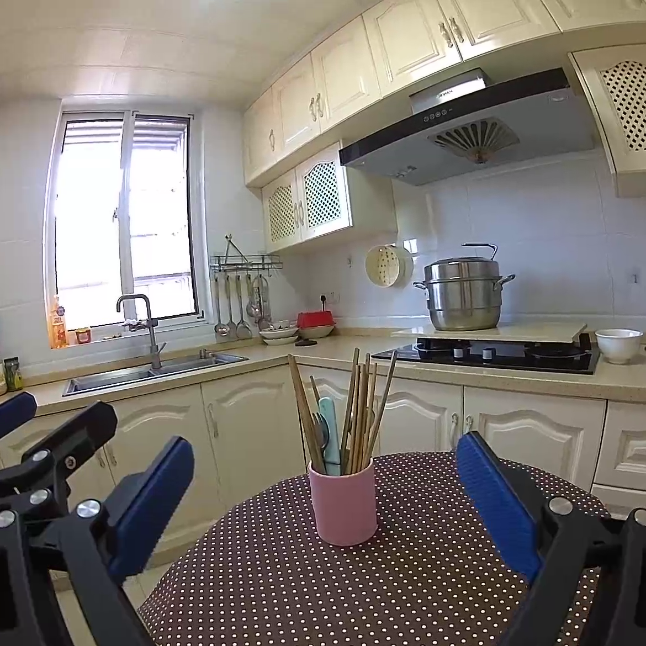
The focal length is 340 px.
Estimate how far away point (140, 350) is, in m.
1.507
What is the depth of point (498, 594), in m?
0.239
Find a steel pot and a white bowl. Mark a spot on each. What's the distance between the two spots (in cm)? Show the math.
Steel pot: at (462, 287), depth ≈ 101.2 cm
White bowl: at (315, 332), depth ≈ 187.8 cm
Gap in the image plane ≈ 50.2 cm
Depth gap = 187.8 - 101.2 = 86.6 cm
Total distance = √(gap in the image plane² + depth gap²) = √(50.2² + 86.6²) = 100.1 cm
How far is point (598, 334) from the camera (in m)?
0.696
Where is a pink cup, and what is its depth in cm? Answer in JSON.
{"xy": [343, 502], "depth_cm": 36.0}
